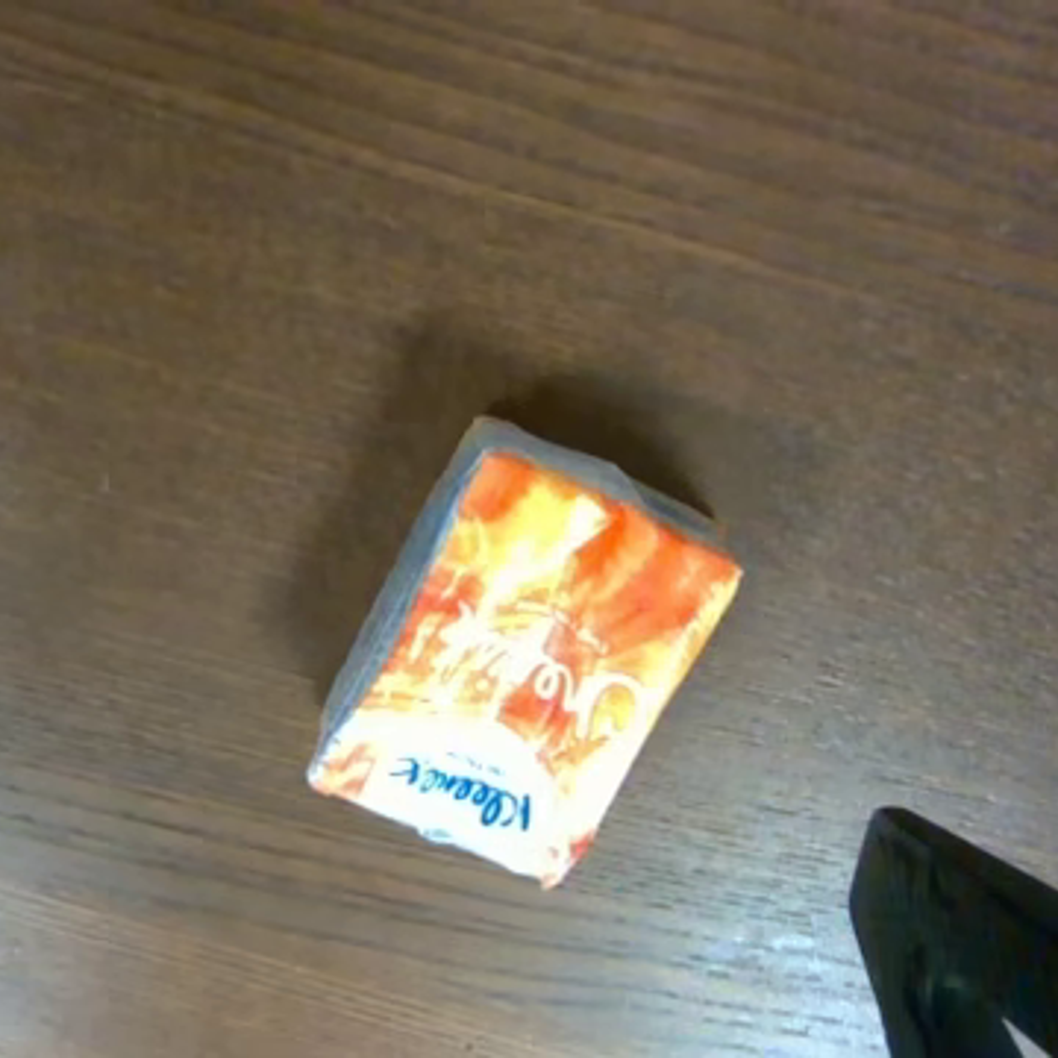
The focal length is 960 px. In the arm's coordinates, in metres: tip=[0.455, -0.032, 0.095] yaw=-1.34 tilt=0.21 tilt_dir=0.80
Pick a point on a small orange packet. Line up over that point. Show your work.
Small orange packet: pixel (559, 586)
Spot straight below the gripper: (436, 607)
Offset right in the image ≈ 0.022 m
Offset up in the image ≈ 0.004 m
Image right, in the arm's axes = (cos(yaw), sin(yaw)) = (cos(-1.34), sin(-1.34)) = (0.229, -0.973)
Image up, in the arm's axes = (-sin(yaw), cos(yaw)) = (0.973, 0.229)
Move = offset right × image right + offset up × image up = 0.022 × (0.229, -0.973) + 0.004 × (0.973, 0.229) = (0.009, -0.020) m
Goal = tip + move = (0.455, -0.032) + (0.009, -0.020) = (0.464, -0.052) m
Distance to move = √(0.009² + (-0.020)²) = 0.022 m
Lined up before moving (within 0.02 m)? 0.022 ≥ 0.02, so no
